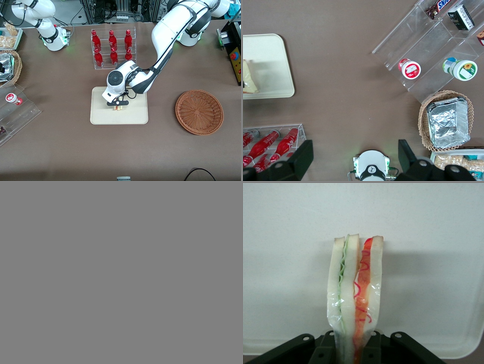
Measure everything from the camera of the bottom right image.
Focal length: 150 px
depth at point [375, 218]	168 mm
depth at the tray at [431, 239]	173 mm
depth at point [363, 207]	165 mm
depth at the sandwich at [355, 296]	111 mm
depth at point [266, 288]	192 mm
depth at point [466, 318]	202 mm
measured depth of point [382, 286]	187 mm
